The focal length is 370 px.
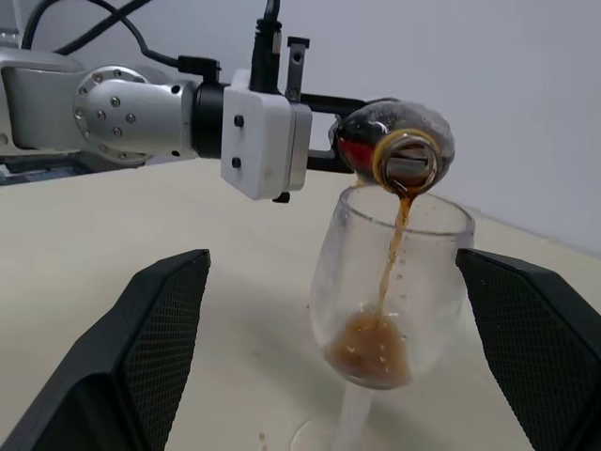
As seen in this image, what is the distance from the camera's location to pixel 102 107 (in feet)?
0.694

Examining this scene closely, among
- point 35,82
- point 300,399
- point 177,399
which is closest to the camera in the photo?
point 177,399

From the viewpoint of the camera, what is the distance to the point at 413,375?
17.3 centimetres

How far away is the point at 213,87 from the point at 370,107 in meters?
0.096

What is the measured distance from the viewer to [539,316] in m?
0.069

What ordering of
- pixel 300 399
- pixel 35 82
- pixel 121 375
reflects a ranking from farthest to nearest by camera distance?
pixel 300 399 → pixel 35 82 → pixel 121 375

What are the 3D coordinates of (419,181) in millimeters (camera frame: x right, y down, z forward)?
(53, -18, 160)

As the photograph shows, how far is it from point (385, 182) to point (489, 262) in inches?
3.30

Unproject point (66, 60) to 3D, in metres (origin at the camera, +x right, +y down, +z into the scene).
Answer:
(-0.137, -0.098, 0.223)

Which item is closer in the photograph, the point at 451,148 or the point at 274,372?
the point at 451,148

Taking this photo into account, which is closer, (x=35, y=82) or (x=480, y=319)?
(x=480, y=319)

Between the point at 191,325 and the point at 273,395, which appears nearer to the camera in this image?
the point at 191,325

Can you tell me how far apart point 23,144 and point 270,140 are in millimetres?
158

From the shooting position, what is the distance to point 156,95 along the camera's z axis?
8.37 inches

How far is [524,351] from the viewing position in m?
0.073

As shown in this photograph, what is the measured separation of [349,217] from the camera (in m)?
0.151

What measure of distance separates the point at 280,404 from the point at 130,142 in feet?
0.689

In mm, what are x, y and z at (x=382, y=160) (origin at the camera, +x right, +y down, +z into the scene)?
(39, -28, 164)

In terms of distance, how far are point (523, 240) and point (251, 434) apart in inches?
22.31

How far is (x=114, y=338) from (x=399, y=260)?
11.2cm

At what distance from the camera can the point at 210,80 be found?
229 millimetres

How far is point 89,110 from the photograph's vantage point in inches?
8.38

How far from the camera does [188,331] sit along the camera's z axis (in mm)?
84
